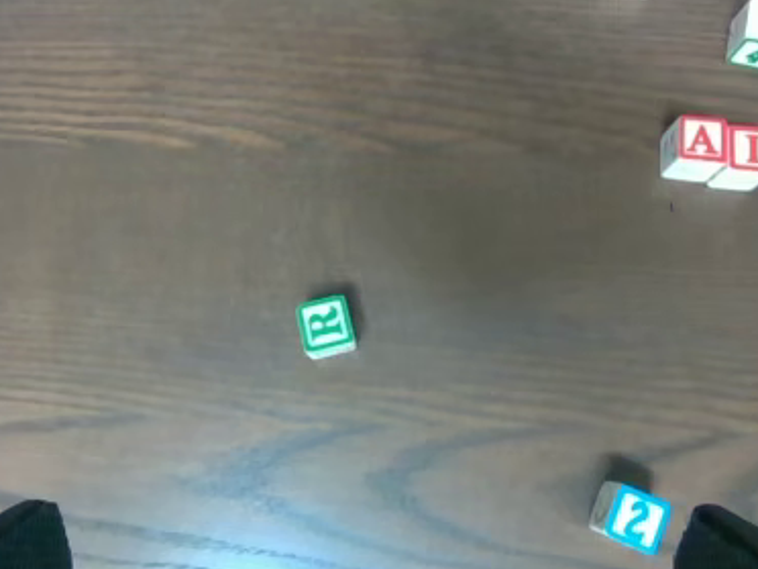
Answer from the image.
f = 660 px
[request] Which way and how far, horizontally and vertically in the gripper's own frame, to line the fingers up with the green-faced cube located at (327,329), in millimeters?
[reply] Left by 22 mm / down by 113 mm.
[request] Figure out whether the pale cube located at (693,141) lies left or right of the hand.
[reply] Right.
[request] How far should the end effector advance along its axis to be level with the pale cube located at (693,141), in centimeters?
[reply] Approximately 33.7 cm.
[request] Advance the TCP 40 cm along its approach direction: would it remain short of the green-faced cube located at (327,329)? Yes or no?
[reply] No.
